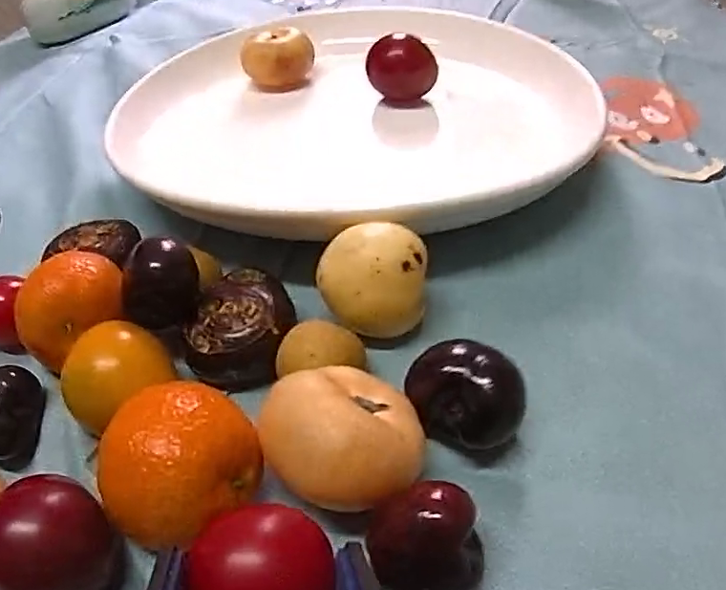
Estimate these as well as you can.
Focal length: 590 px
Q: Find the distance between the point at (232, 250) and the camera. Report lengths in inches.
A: 9.7 in
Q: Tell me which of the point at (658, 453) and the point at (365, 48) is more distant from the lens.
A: the point at (365, 48)
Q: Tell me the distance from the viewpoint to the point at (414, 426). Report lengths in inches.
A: 5.9 in
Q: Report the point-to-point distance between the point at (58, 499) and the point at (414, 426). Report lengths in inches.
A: 3.7 in
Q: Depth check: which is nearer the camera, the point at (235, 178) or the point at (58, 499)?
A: the point at (58, 499)
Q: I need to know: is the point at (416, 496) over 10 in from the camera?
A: no
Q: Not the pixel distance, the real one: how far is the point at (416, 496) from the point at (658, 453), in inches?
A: 3.4 in
